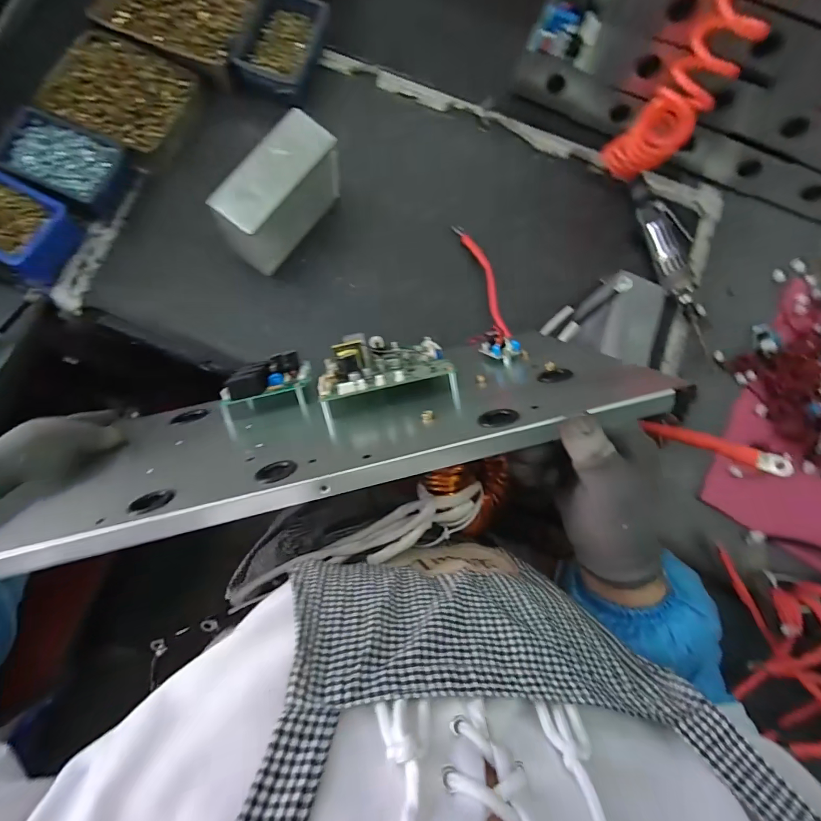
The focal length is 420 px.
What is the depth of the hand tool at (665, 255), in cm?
65.1
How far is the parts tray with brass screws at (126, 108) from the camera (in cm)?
60.9
